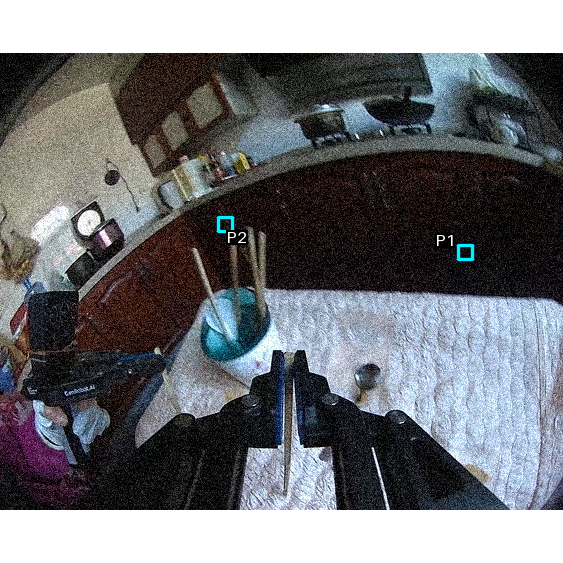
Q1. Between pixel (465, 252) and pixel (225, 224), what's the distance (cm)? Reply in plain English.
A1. It's about 123.3cm.

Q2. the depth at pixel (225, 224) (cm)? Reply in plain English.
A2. About 117.2cm from the camera.

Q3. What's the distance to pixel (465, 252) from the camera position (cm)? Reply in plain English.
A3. I'd estimate 64.6cm.

